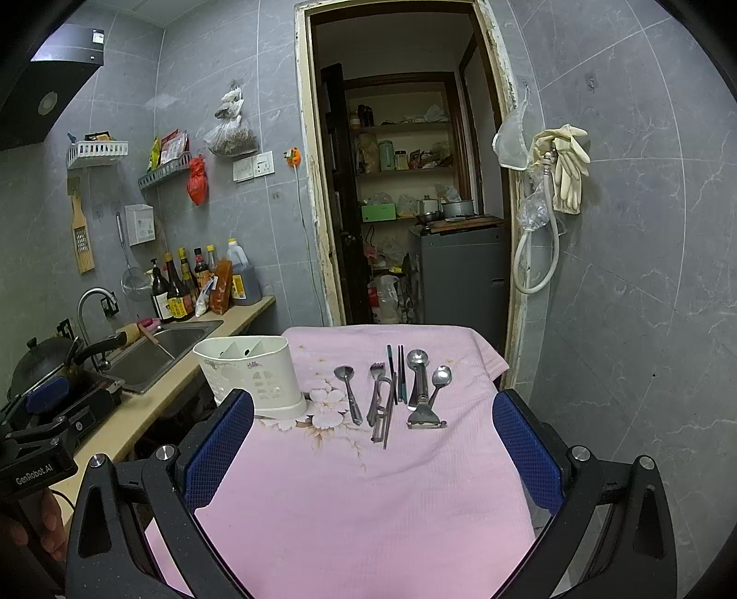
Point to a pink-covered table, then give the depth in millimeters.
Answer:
(368,497), 286 millimeters

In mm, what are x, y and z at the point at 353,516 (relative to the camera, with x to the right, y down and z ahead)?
(-19, 236, 261)

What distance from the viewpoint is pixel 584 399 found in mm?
651

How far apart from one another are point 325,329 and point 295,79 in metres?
0.887

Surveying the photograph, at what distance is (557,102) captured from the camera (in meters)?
0.553

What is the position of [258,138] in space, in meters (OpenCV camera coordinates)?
(-0.401, -0.619, 0.823)

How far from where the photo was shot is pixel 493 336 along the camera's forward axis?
1418 mm

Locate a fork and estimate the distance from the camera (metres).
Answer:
(376, 387), 0.487 metres

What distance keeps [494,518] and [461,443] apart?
125 mm

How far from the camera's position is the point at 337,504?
0.278 meters

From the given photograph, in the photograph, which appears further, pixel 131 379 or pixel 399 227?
pixel 399 227

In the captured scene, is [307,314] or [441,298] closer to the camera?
[307,314]

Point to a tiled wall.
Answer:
(645, 276)

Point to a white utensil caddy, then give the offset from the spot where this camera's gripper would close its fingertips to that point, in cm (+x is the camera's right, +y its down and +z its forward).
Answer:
[251,372], offset (-18.1, 5.7, 26.5)

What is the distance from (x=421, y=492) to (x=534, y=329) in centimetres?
92.2

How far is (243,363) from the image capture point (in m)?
0.387

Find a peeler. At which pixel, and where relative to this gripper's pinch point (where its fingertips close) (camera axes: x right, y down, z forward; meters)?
(425, 417), offset (0.083, 0.125, 0.273)

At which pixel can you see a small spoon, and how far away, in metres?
(439, 379), 0.475 metres

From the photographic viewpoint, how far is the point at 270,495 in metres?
0.291

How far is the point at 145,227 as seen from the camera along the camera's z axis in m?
0.819

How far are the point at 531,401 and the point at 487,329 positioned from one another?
458mm

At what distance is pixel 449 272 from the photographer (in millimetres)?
1302

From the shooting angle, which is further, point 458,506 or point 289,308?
point 289,308
